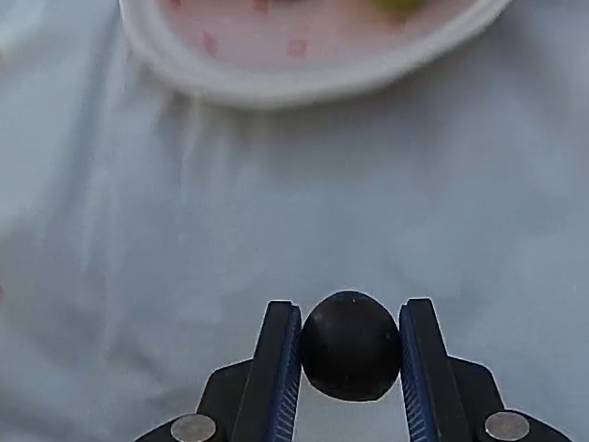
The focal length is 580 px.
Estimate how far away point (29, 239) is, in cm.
22.6
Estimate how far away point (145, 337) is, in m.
0.204
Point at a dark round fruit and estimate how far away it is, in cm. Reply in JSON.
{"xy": [350, 344], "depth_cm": 11.7}
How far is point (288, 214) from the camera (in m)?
0.204
